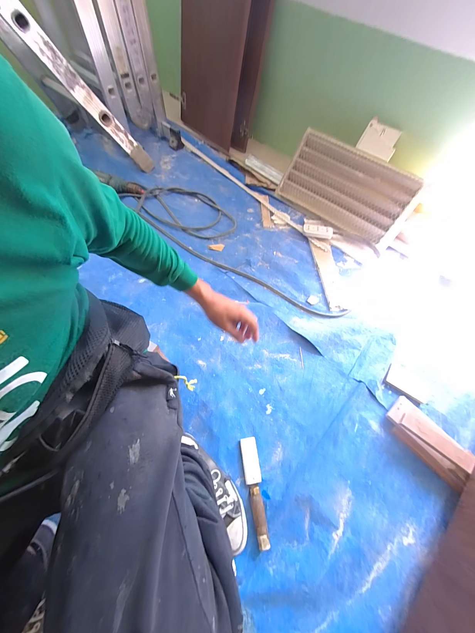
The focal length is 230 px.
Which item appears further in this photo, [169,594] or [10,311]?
[169,594]

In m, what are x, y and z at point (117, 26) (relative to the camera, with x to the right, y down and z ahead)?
(-0.434, -1.046, 0.842)

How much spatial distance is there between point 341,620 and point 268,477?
0.938 feet

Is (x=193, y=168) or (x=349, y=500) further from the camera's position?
(x=193, y=168)

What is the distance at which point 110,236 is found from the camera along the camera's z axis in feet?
1.062

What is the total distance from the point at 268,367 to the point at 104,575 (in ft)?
1.943

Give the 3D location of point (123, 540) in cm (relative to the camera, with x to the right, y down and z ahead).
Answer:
(-10.3, 20.3, 21.2)

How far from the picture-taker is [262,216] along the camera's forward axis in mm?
995

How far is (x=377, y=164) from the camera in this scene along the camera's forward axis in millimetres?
852

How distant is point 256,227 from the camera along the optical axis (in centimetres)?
100.1

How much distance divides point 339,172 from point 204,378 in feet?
3.035

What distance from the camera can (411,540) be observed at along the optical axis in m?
0.564

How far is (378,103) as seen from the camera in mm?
942

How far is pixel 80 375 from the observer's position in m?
0.263

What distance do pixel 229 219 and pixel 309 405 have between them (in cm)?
79.0

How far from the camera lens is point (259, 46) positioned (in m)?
1.061

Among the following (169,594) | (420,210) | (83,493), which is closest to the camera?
(169,594)

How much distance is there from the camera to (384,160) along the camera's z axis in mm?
845

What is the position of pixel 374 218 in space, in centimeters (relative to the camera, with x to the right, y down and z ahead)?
(52.7, -37.7, 89.9)

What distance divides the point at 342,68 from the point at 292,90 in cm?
32.0

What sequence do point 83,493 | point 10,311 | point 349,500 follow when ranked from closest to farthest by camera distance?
1. point 10,311
2. point 83,493
3. point 349,500

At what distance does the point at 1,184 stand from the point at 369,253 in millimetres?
1033

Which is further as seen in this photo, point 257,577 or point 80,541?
point 257,577
